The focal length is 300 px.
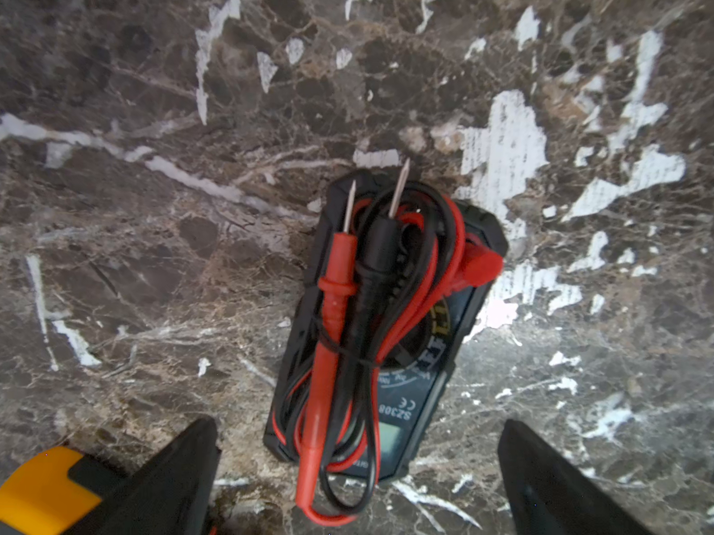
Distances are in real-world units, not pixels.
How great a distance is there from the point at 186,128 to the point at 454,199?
0.110 meters

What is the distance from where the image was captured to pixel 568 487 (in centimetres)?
6.8

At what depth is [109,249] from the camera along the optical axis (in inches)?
5.10

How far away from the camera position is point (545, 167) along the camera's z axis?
12.1 centimetres

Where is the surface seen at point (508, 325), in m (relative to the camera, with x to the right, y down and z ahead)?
(0.071, 0.026, 0.141)

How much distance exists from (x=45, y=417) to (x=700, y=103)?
1.063ft

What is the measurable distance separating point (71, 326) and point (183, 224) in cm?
7.5

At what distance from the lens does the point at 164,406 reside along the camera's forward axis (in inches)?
6.01

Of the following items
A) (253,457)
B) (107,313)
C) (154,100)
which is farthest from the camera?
(253,457)

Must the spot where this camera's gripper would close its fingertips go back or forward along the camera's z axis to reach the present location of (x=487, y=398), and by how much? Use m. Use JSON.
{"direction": "forward", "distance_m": 0.058}

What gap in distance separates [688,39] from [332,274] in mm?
152

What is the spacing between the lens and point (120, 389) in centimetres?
14.9

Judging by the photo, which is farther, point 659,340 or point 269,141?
point 659,340

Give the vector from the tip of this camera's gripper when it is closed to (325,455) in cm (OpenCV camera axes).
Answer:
(-1.1, 1.1, 0.9)

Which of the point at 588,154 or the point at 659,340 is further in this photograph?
the point at 659,340

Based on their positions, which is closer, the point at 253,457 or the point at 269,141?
the point at 269,141

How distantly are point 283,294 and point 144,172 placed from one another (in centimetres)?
7.2

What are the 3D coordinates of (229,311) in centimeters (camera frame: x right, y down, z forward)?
(-5.9, 1.9, 13.8)

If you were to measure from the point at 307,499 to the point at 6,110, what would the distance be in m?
0.177

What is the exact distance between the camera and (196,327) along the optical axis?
0.140 m

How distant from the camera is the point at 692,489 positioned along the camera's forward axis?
17.2cm

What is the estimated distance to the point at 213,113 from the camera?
0.115 meters

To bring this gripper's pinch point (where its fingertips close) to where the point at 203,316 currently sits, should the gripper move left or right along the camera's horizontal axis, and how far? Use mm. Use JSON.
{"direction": "left", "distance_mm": 71}

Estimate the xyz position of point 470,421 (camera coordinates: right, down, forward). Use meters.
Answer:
(0.059, 0.076, 0.157)

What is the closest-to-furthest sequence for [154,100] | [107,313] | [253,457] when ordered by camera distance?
[154,100] → [107,313] → [253,457]

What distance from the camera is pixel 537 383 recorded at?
0.151 metres

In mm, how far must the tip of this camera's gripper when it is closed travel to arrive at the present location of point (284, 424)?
33
